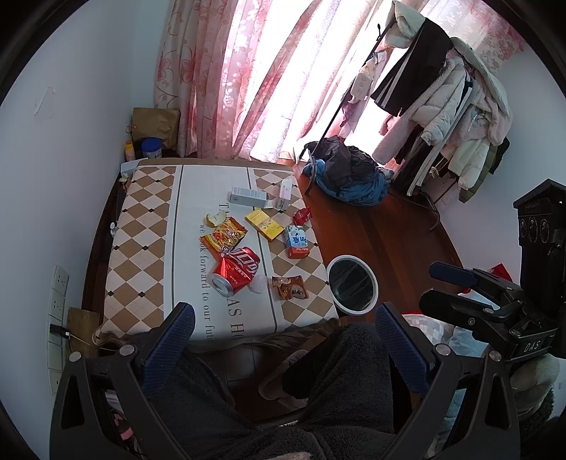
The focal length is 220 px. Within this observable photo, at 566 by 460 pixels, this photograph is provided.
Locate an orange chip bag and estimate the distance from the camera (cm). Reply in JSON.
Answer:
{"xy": [226, 235], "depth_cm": 53.4}

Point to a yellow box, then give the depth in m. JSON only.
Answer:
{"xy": [268, 224], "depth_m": 0.607}

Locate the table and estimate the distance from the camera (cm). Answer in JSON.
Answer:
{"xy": [148, 226], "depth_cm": 49.2}

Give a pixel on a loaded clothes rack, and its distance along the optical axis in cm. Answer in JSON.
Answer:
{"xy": [442, 106], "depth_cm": 78.1}

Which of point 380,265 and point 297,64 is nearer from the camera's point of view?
point 297,64

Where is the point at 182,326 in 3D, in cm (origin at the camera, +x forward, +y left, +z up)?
(9.2, 5.0, -4.3)

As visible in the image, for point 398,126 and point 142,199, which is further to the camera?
point 398,126

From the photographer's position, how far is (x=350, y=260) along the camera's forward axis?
87.9 centimetres

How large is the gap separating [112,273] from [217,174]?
1.467 ft

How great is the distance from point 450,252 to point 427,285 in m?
0.709

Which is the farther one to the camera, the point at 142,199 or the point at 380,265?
the point at 380,265

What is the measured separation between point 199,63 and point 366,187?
1258mm

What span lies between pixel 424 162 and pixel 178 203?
142.2 cm

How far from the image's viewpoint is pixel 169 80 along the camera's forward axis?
0.878 m

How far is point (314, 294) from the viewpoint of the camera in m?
0.540

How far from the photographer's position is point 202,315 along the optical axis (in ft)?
1.389

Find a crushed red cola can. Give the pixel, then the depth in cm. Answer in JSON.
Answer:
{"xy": [236, 272], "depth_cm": 45.5}

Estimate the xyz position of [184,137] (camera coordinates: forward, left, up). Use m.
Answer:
(1.139, 0.622, 0.630)

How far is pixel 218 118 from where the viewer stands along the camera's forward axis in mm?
1037

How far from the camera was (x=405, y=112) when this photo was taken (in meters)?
0.970

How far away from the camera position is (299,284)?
1.738 feet

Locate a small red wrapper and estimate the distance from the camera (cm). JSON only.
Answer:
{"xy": [301, 215], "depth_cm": 63.6}

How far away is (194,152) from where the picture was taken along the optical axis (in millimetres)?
1283
